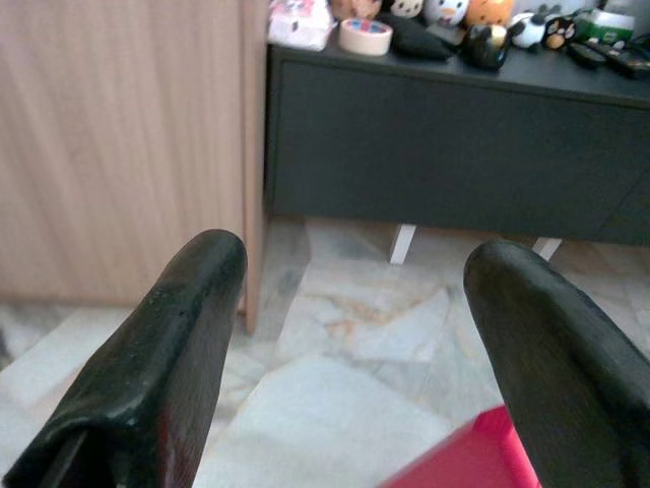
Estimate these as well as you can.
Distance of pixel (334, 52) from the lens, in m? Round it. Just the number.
0.70

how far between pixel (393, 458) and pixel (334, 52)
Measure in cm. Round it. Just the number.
75

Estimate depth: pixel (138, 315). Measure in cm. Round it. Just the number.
7

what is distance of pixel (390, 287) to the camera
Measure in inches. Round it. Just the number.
43

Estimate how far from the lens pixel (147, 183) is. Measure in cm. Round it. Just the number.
64

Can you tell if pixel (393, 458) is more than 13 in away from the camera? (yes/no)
yes

